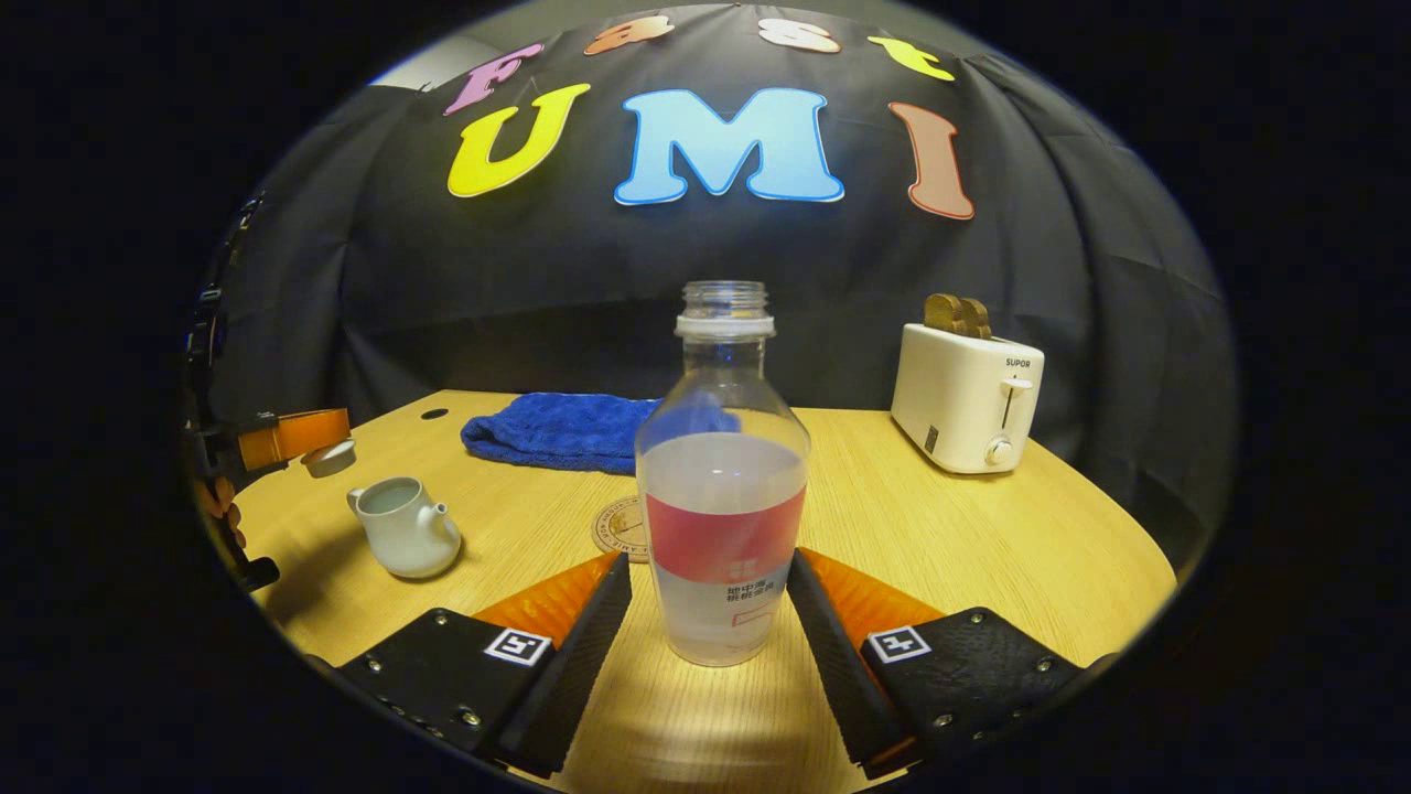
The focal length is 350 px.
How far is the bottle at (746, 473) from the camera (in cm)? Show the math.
Real size ~ 5.1 cm
Edges: (636, 473), (806, 473)
Apparent size = 806 - 636 = 170 px
Distance = focal length * real size / apparent size = 350 * 5.1 / 170 = 10.5 cm
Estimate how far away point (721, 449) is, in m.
0.10
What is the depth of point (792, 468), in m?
0.10
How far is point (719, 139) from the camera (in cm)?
41.7
